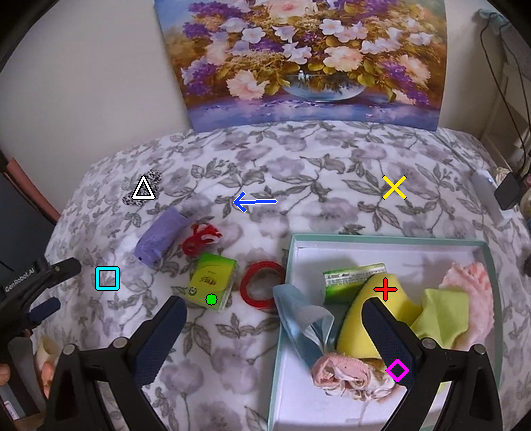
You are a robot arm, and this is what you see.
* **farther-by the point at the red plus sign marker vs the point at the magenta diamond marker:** 3.4 inches.
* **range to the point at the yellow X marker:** 11.4 inches.
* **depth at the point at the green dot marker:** 8.7 inches.
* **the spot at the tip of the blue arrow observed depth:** 12.7 inches.
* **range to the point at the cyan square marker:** 11.3 inches.
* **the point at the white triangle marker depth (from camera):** 14.0 inches.
